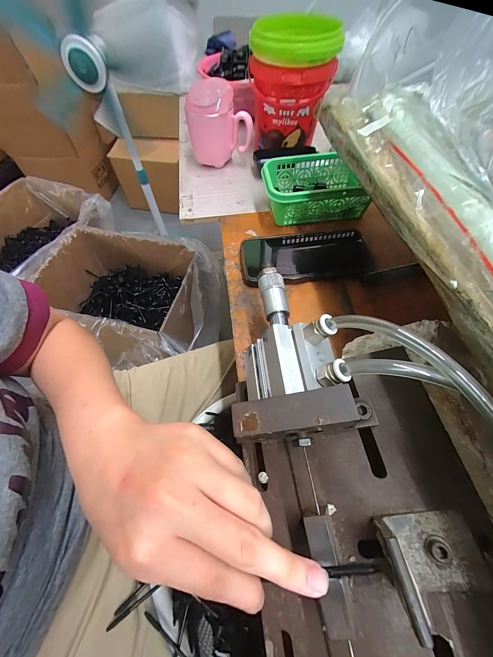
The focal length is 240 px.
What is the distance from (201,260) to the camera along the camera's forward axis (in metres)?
0.665

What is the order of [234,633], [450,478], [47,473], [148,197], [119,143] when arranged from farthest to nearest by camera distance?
1. [119,143]
2. [148,197]
3. [234,633]
4. [47,473]
5. [450,478]

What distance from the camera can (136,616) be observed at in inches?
10.68

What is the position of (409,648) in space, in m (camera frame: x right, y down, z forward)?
(0.088, 0.174, 0.134)

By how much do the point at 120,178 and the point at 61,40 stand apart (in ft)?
2.877

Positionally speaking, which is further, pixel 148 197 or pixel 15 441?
pixel 148 197

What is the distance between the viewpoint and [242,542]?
0.116m

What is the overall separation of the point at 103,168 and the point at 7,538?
5.997 feet

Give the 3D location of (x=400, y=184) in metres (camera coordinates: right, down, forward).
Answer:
(0.113, -0.106, 0.181)

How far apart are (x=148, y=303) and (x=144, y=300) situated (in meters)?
0.020

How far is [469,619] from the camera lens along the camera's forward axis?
0.433ft

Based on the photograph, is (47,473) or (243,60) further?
(243,60)

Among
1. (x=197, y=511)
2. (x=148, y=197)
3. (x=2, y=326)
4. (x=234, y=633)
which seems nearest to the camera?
(x=197, y=511)

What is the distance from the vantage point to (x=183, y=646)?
275mm

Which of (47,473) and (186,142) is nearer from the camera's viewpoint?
(47,473)

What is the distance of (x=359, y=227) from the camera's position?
36.4 centimetres

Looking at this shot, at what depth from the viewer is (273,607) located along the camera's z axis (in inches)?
6.12

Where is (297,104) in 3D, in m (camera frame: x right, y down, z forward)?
(0.077, -0.349, 0.378)

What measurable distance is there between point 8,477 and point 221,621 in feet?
0.996

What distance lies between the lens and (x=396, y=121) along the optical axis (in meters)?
0.207

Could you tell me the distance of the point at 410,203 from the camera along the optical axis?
169 millimetres

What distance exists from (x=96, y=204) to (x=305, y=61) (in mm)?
832

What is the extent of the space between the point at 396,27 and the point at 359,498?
593 millimetres
